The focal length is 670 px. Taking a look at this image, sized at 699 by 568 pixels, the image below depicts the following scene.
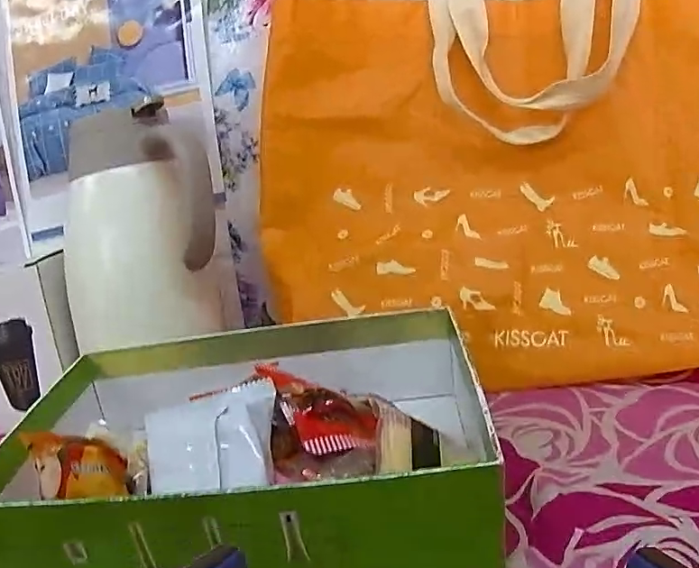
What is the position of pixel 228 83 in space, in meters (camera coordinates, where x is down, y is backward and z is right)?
(-0.179, -0.574, -0.109)

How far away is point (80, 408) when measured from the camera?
45.8 centimetres

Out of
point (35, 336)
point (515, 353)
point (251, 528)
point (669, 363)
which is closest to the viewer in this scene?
point (251, 528)

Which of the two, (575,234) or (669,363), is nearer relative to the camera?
(669,363)

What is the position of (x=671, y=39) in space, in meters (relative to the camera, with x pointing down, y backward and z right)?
(-0.196, -0.449, 0.235)

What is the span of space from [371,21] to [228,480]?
0.371m

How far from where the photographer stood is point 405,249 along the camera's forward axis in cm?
49.9

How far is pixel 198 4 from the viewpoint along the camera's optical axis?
0.560 meters

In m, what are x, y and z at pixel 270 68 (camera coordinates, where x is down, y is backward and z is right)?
(-0.170, -0.507, -0.065)

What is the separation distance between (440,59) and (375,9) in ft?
0.257

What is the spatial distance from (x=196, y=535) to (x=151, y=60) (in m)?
0.449

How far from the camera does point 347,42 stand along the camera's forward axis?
0.510 m

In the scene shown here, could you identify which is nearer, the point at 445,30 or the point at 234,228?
the point at 445,30

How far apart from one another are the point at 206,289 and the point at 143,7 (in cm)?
27.3

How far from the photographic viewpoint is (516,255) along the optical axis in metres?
0.482

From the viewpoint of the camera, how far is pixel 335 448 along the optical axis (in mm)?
328

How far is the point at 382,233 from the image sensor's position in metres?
0.507

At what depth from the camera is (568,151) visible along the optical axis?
1.567 ft

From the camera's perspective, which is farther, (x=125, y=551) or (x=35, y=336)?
(x=35, y=336)

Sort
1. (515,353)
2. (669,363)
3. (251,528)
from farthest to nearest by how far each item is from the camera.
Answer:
1. (515,353)
2. (669,363)
3. (251,528)

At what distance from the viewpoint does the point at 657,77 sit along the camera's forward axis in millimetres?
454

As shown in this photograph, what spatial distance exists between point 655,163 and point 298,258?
0.906 feet

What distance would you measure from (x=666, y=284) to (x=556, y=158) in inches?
4.90
